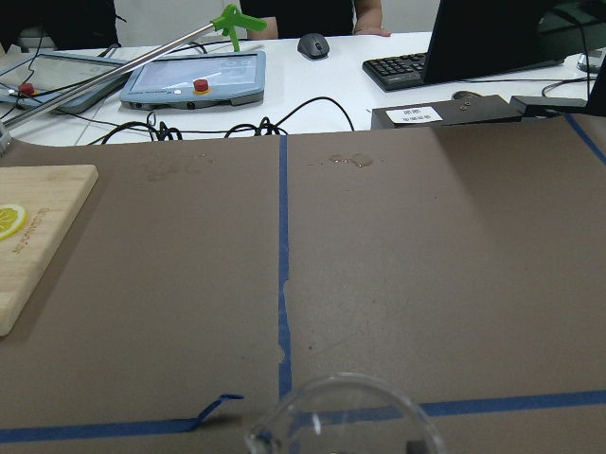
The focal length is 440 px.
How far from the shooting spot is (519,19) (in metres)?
0.616

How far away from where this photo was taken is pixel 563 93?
35.39 inches

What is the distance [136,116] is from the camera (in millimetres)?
883

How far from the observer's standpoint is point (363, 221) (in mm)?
471

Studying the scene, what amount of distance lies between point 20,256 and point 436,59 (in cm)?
56.6

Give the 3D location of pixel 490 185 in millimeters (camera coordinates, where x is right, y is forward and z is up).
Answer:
(218, 511, 46)

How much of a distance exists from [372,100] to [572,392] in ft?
2.276

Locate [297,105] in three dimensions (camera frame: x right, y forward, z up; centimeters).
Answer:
(-1.3, 89.4, 24.6)

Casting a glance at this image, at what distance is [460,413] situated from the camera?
0.313m

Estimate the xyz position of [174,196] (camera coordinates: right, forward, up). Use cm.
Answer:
(-15.2, 51.3, 3.4)

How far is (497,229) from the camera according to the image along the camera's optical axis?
45.5 centimetres

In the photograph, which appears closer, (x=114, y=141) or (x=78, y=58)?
(x=114, y=141)

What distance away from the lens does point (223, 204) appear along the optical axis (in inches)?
19.67

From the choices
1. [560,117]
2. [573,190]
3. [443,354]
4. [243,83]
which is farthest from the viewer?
[243,83]

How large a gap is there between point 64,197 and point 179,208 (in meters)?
0.127

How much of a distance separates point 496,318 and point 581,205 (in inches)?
8.01

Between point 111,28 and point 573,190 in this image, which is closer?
point 573,190

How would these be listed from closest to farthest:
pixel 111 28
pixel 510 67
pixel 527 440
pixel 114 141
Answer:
pixel 527 440 < pixel 510 67 < pixel 114 141 < pixel 111 28

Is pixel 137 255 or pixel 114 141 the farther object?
pixel 114 141

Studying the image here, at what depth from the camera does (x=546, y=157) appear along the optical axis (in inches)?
21.63

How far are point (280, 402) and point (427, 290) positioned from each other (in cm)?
16.6

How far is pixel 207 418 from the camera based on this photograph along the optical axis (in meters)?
0.315

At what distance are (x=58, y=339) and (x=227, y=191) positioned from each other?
23.3cm
